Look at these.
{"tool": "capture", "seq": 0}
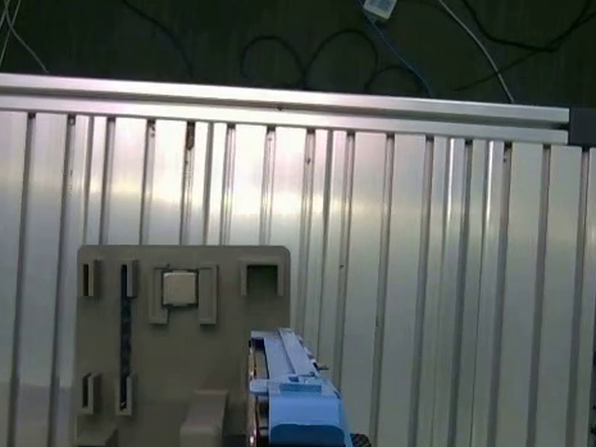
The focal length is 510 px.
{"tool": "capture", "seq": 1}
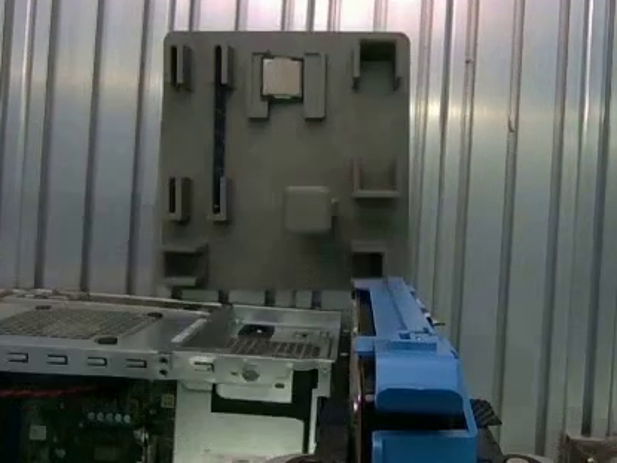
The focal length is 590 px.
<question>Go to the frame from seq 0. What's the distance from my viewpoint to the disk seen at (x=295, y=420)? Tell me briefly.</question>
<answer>Its depth is about 12.5 centimeters.</answer>
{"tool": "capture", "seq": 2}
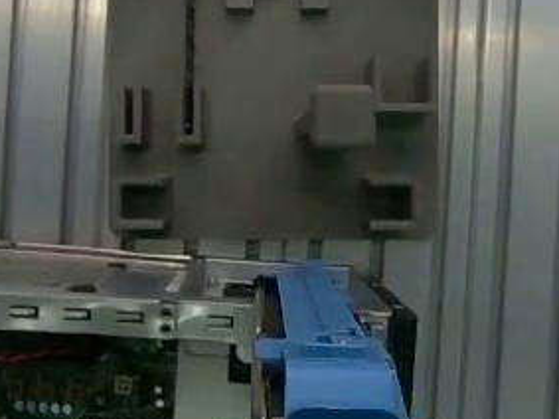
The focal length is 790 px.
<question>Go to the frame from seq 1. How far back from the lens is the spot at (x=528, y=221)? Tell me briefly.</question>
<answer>Roughly 48.9 centimeters from the viewpoint.</answer>
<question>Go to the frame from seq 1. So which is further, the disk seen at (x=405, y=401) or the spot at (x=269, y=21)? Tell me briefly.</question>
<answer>The spot at (x=269, y=21) lies farther out.</answer>
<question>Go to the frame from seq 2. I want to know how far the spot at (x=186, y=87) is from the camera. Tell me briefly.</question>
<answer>Looks like 47.7 centimeters.</answer>
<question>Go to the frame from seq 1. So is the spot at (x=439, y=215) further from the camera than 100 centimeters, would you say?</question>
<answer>No.</answer>
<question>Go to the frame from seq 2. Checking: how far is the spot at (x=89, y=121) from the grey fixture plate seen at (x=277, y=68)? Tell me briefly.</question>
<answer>Straight line: 12.5 centimeters.</answer>
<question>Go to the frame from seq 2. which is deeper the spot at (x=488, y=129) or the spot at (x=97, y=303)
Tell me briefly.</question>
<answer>The spot at (x=488, y=129) is farther.</answer>
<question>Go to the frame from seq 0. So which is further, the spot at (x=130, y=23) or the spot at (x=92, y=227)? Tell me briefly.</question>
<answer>That would be the spot at (x=130, y=23).</answer>
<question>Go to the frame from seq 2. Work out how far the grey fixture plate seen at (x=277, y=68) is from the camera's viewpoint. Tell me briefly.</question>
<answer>Close to 49.0 centimeters.</answer>
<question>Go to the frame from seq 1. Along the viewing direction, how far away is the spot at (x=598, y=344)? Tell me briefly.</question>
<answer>The depth is 48.8 centimeters.</answer>
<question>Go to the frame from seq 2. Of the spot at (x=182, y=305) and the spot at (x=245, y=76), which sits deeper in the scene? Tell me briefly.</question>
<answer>My answer is the spot at (x=245, y=76).</answer>
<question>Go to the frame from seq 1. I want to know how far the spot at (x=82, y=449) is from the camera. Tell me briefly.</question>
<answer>Maybe 51.2 centimeters.</answer>
